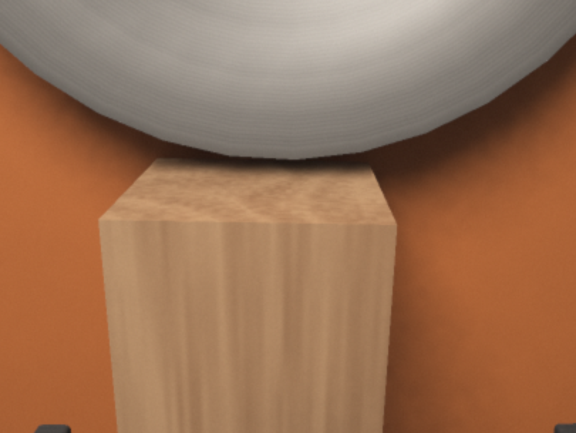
From where this photo was taken, how far away is pixel (468, 44), in centimetres? No need to be exact. Format: JSON
Answer:
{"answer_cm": 17}
From where this photo was taken, how far away is the cube seen at (249, 315), in centimetres? No need to be exact. Format: JSON
Answer:
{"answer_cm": 14}
From where this photo was taken, how far away is pixel (569, 47), in centimetres? No need to be exact. Format: JSON
Answer:
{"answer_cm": 18}
From where this photo was taken, how far away is pixel (280, 184), in centimetres? No need to be exact. Format: JSON
Answer:
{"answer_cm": 17}
From where this photo was taken, how far away is pixel (431, 299), in centimetres? No need to be exact. Format: JSON
Answer:
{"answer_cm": 21}
From where this photo was taken, how far away is pixel (467, 210), in centimetres? No need to be exact. Format: JSON
Answer:
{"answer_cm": 20}
Need depth of pixel (131, 131) from the camera. Give it in centimetres. No need to be exact. Format: JSON
Answer:
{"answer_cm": 19}
Estimate, in the real 3D scene, the distance from pixel (468, 44) to the cube seen at (249, 315). Give it in centimetres. No need to be exact. Format: JSON
Answer:
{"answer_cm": 9}
